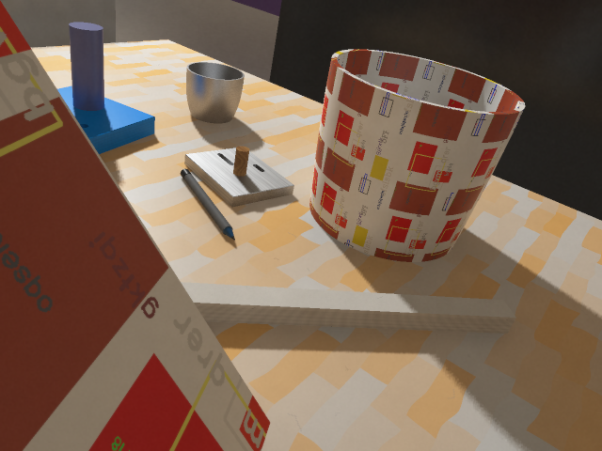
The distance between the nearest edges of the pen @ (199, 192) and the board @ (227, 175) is 0.7 cm.
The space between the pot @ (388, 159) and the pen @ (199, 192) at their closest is 6.7 cm.
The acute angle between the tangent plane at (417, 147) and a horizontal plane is 87°.
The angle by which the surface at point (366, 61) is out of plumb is 1°.
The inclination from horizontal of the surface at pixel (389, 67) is 89°.
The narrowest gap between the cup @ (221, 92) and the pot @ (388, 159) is 13.2 cm.
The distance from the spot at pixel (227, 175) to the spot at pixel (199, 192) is 3.4 cm.
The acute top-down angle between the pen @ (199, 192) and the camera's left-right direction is 59°.
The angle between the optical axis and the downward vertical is 59°.
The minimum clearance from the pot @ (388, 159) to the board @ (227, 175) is 1.4 cm.
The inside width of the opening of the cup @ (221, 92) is 5.3 cm.
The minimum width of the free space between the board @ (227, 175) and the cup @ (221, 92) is 6.8 cm.
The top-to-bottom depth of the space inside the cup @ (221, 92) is 4.4 cm.
